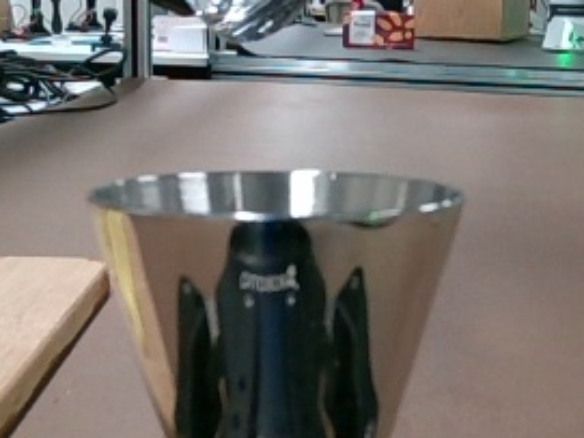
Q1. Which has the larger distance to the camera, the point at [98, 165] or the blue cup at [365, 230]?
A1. Not in frame.

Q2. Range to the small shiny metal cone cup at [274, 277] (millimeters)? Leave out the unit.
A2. 100

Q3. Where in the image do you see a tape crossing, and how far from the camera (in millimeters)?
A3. No tape crossing visible.

